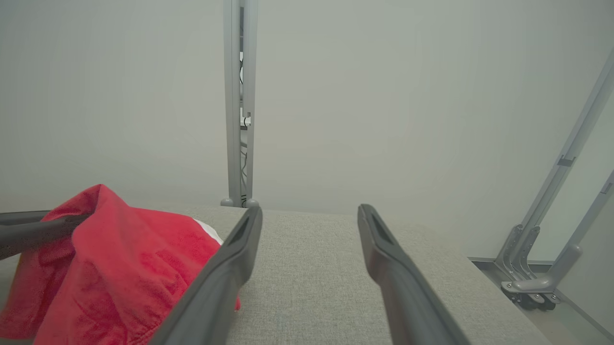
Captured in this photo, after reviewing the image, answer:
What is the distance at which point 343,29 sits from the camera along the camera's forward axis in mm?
568

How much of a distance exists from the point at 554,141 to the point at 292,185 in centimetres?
80.2

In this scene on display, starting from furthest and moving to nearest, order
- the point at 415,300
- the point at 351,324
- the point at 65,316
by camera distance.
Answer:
the point at 351,324 > the point at 65,316 > the point at 415,300

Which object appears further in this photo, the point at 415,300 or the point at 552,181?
the point at 552,181

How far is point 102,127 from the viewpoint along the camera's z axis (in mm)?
611

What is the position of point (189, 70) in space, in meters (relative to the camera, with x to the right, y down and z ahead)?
(-0.288, -0.252, 0.580)

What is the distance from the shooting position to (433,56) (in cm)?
59.1

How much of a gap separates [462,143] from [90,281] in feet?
2.65

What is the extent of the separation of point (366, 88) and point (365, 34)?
128mm

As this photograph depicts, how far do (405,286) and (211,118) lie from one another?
648mm

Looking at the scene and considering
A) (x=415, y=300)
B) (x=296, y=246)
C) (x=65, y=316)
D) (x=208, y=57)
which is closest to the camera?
(x=415, y=300)

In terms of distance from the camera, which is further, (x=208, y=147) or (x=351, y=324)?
(x=208, y=147)

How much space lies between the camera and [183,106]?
609mm

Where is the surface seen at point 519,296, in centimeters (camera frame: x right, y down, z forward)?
(65.1, 38.1, 68.2)

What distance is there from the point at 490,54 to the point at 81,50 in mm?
1022

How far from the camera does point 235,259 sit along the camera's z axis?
7.7 cm

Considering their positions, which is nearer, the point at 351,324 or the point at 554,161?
the point at 351,324

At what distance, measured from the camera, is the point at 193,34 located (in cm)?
55.2

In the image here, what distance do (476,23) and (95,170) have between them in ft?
3.57

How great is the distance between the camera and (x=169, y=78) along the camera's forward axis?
58.2 cm

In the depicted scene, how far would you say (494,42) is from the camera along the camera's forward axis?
22.89 inches

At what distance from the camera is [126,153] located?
640 millimetres

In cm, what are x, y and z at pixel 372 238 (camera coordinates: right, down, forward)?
(2.4, 2.4, 8.3)
